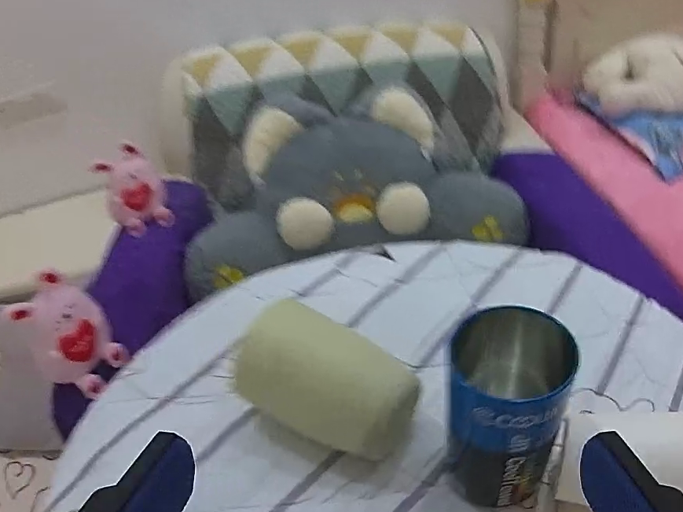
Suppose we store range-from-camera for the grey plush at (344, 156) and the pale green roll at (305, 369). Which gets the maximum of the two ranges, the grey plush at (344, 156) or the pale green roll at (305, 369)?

the grey plush

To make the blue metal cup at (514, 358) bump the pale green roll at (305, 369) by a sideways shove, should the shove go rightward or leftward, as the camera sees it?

leftward

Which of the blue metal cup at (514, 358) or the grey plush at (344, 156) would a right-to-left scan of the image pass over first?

the blue metal cup

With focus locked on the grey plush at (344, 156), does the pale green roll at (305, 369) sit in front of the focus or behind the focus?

in front of the focus

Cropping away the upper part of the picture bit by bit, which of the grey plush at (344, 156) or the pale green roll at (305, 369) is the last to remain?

the pale green roll

